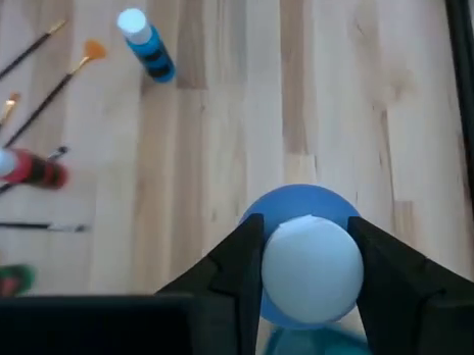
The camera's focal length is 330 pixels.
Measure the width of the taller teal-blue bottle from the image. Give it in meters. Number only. 0.031
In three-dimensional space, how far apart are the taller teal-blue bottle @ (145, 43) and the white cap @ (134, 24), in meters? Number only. 0.022
